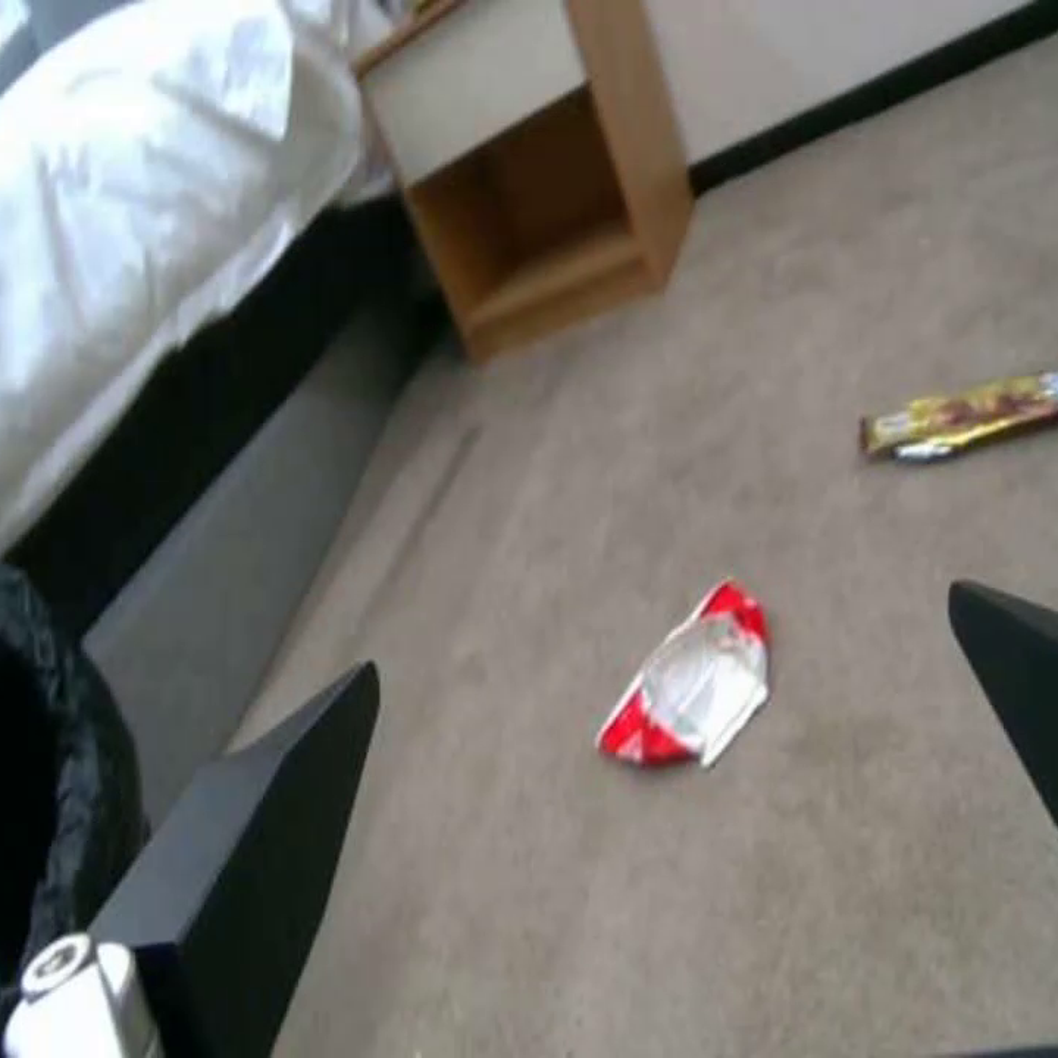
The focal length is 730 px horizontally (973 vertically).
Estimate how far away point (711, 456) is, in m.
0.820
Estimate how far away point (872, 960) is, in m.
0.413
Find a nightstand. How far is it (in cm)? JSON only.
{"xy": [515, 185], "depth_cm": 148.4}
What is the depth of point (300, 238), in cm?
113.1
